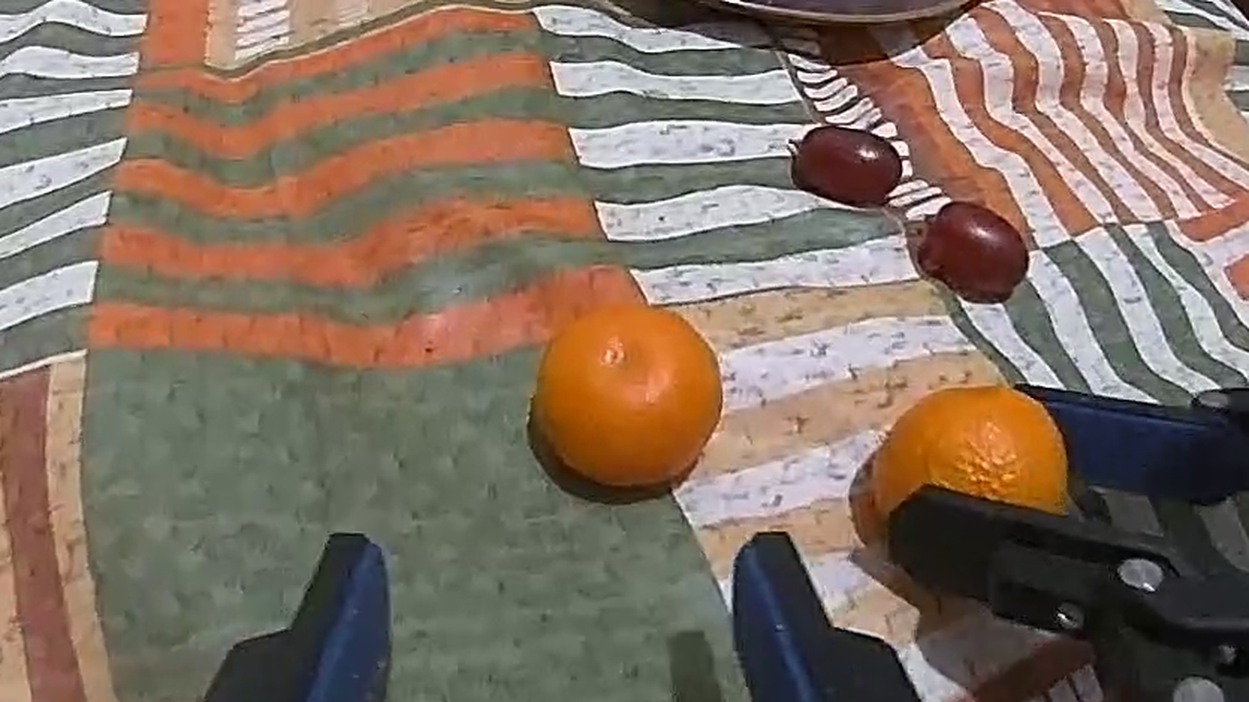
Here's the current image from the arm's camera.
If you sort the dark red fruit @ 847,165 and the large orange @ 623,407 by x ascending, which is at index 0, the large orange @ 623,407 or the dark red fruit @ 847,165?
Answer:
The large orange.
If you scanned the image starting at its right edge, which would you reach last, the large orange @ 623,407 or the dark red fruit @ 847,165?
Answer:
The large orange.
